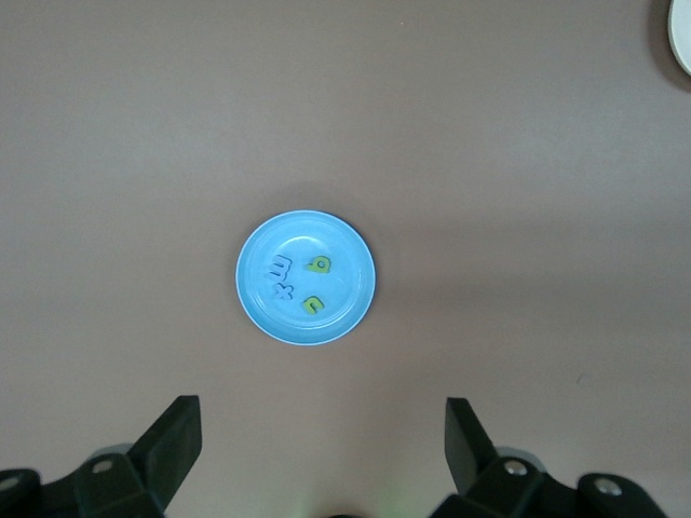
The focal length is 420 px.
What does the sky blue plate at (306, 280) measure across? 19.9 cm
